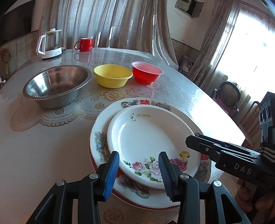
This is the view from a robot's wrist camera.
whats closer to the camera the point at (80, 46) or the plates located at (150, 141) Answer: the plates located at (150, 141)
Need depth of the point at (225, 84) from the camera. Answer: approximately 162.3 cm
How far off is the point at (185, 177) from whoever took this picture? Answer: approximately 6.8 cm
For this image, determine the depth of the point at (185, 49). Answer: approximately 240.4 cm
